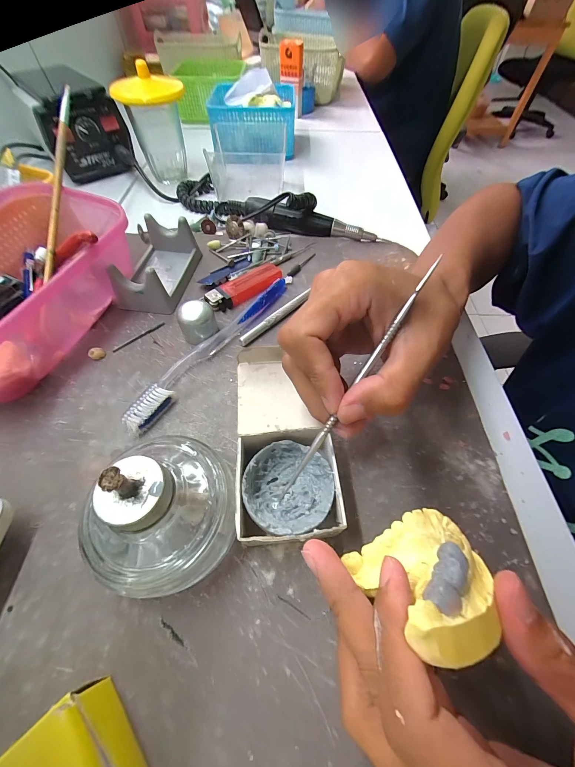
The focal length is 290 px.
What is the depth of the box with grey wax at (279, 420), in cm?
17.7
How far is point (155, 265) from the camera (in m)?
0.263
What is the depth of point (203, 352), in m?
0.239
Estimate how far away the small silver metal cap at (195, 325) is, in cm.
24.7
